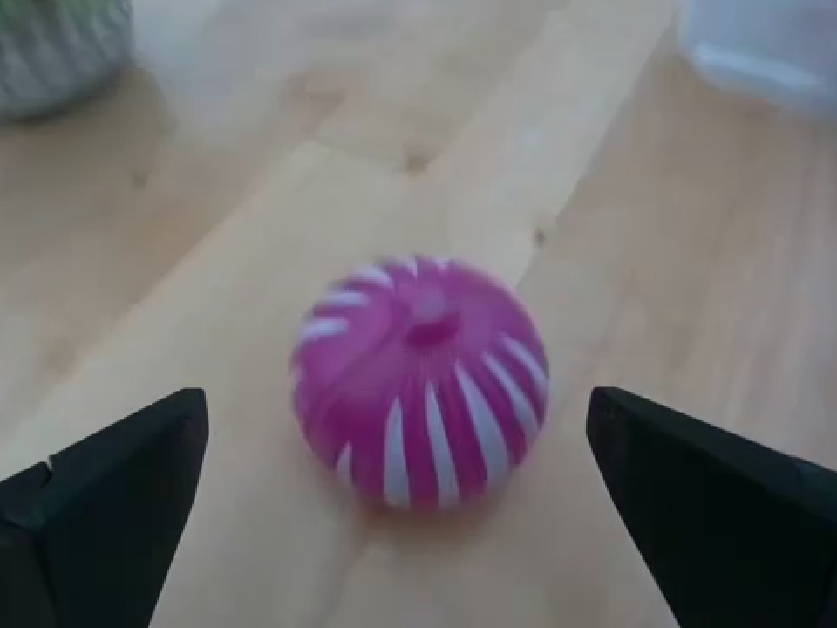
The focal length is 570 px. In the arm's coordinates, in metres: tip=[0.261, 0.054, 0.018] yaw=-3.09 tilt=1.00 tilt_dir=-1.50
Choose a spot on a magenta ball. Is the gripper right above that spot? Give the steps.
Magenta ball: at (421, 379)
Going straight down, the gripper lands at: (403, 417)
Gap right in the picture ≈ 0.003 m
Gap up in the picture ≈ 0.004 m
Picture right, in the arm's axes = (cos(yaw), sin(yaw)) = (cos(-3.09), sin(-3.09)) = (-0.999, -0.052)
Picture up, in the arm's axes = (-sin(yaw), cos(yaw)) = (0.052, -0.999)
Move = gap right · picture right + gap up · picture up = 0.003 · (-0.999, -0.052) + 0.004 · (0.052, -0.999) = (-0.003, -0.004) m
Goal = tip + move = (0.261, 0.054) + (-0.003, -0.004) = (0.258, 0.050) m
Length of the move = √((-0.003)² + (-0.004)²) = 0.005 m
Lined up (within 0.02 m)? 0.005 < 0.02, so yes
